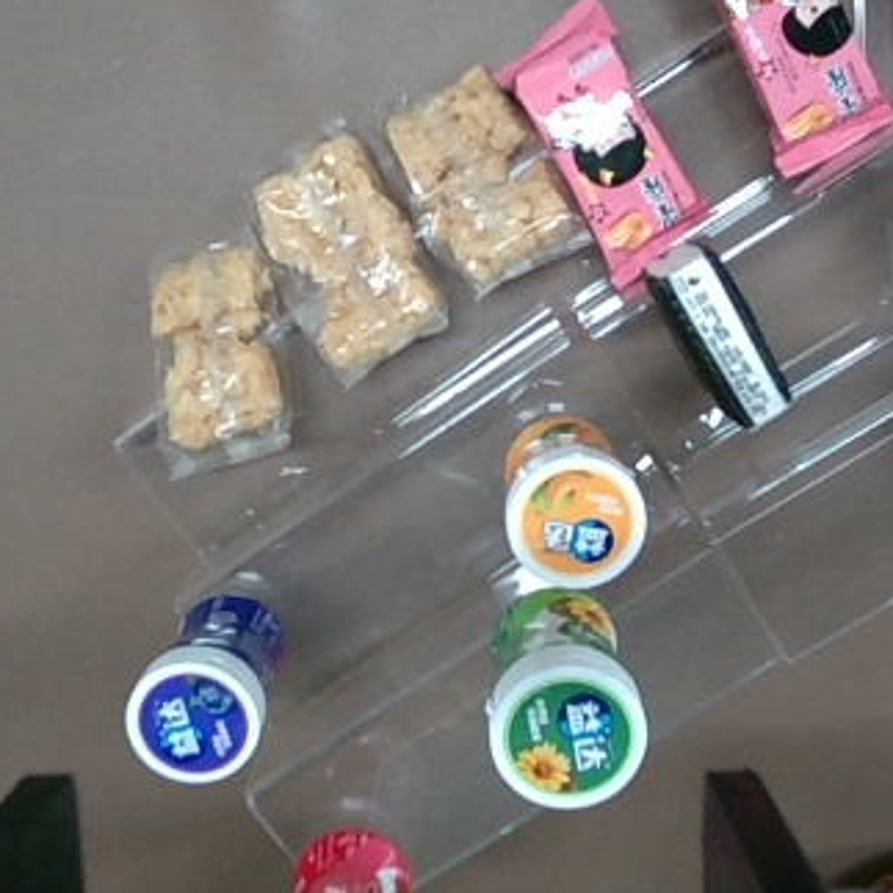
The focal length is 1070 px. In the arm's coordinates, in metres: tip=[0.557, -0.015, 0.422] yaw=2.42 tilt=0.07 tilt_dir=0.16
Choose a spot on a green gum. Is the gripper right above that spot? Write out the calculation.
Green gum: at (568, 709)
Spot straight below the gripper: (488, 371)
Gap right in the picture ≈ 0.033 m
Gap up in the picture ≈ -0.087 m
Picture right, in the arm's axes = (cos(yaw), sin(yaw)) = (cos(2.42), sin(2.42)) = (-0.751, 0.661)
Picture up, in the arm's axes = (-sin(yaw), cos(yaw)) = (-0.661, -0.751)
Move = gap right · picture right + gap up · picture up = 0.033 · (-0.751, 0.661) + (-0.087) · (-0.661, -0.751) = (0.033, 0.087) m
Goal = tip + move = (0.557, -0.015) + (0.033, 0.087) = (0.590, 0.072) m
Length of the move = √(0.033² + 0.087²) = 0.093 m
Lined up (within 0.02 m)? 0.093 ≥ 0.02, so no
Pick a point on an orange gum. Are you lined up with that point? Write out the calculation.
Orange gum: at (573, 507)
Spot straight below the gripper: (488, 371)
Gap right in the picture ≈ 0.038 m
Gap up in the picture ≈ -0.031 m
Picture right, in the arm's axes = (cos(yaw), sin(yaw)) = (cos(2.42), sin(2.42)) = (-0.751, 0.661)
Picture up, in the arm's axes = (-sin(yaw), cos(yaw)) = (-0.661, -0.751)
Move = gap right · picture right + gap up · picture up = 0.038 · (-0.751, 0.661) + (-0.031) · (-0.661, -0.751) = (-0.008, 0.048) m
Goal = tip + move = (0.557, -0.015) + (-0.008, 0.048) = (0.549, 0.033) m
Length of the move = √((-0.008)² + 0.048²) = 0.049 m
Lined up (within 0.02 m)? 0.049 ≥ 0.02, so no
